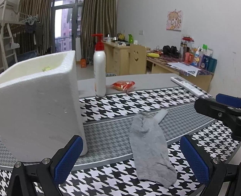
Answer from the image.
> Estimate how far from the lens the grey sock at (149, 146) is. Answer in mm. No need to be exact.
It's 194 millimetres away.
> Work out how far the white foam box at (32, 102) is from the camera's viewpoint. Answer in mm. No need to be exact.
About 106 millimetres from the camera.
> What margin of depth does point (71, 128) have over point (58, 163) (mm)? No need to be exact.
Roughly 79 millimetres.
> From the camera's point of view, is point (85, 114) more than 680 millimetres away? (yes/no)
no
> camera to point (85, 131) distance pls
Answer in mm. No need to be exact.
Its depth is about 233 millimetres.
